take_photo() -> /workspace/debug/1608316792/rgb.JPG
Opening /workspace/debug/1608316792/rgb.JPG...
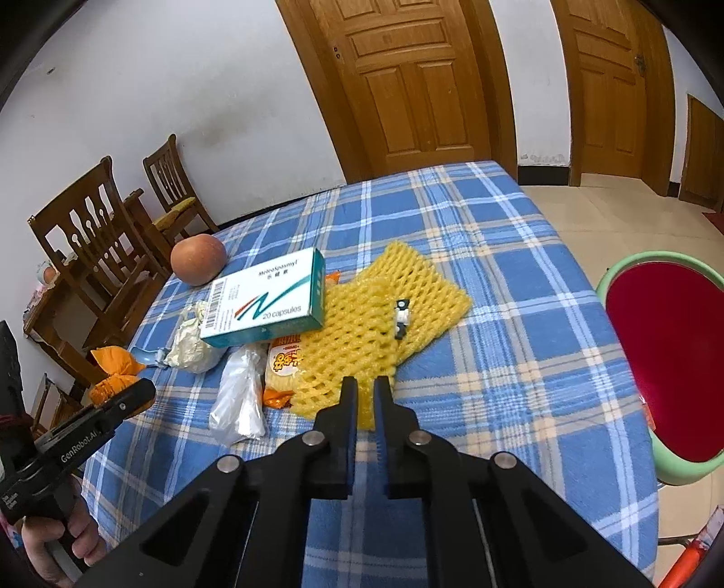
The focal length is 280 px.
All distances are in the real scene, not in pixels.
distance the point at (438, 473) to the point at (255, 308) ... 14 cm
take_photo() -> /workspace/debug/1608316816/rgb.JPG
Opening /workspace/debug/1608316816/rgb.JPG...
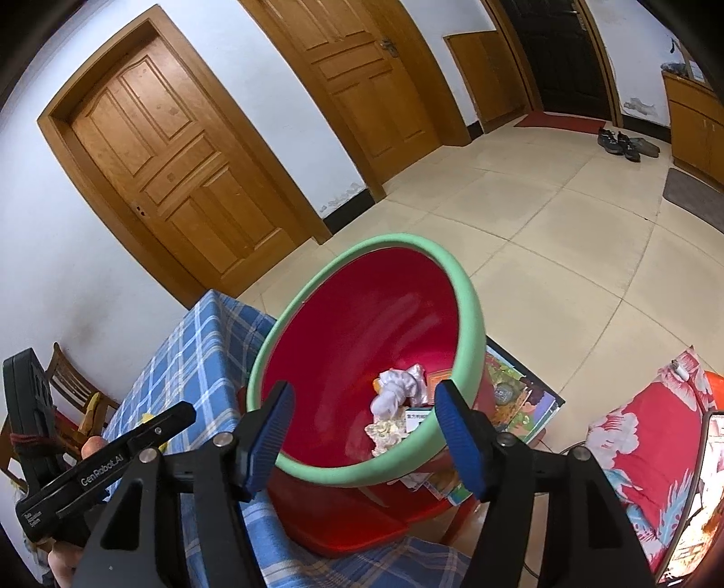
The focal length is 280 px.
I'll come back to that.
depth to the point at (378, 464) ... 16 cm
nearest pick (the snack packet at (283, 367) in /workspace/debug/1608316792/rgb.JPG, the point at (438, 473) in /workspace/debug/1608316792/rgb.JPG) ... the point at (438, 473) in /workspace/debug/1608316792/rgb.JPG
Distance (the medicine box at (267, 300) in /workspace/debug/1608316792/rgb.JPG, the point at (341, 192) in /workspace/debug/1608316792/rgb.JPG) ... 27 cm
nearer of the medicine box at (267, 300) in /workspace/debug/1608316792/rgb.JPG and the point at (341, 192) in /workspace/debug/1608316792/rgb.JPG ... the medicine box at (267, 300) in /workspace/debug/1608316792/rgb.JPG
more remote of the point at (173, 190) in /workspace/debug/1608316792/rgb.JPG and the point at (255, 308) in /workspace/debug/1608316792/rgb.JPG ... the point at (173, 190) in /workspace/debug/1608316792/rgb.JPG
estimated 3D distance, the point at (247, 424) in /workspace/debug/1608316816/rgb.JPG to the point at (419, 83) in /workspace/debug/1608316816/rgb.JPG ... 229 cm
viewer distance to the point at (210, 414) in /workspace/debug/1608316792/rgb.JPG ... 15 cm
